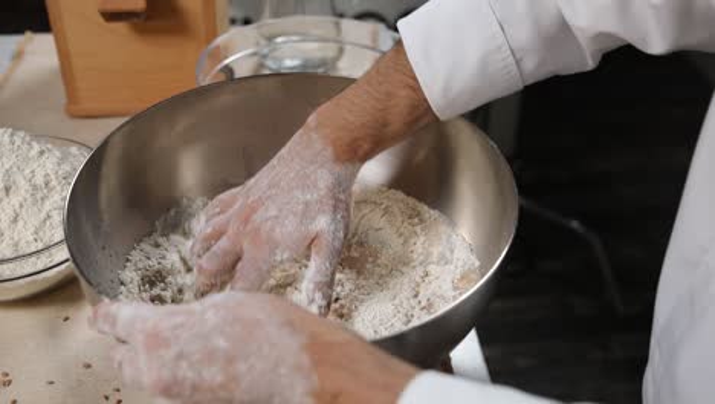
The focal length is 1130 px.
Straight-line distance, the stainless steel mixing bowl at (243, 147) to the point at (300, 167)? 9.3 centimetres
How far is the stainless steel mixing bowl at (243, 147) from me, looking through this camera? 94.1 centimetres
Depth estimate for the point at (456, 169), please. 90.9 centimetres
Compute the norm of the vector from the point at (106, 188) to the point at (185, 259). 8.1 centimetres
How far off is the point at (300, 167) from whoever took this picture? 86.5 centimetres
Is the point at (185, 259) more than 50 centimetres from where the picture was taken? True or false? True
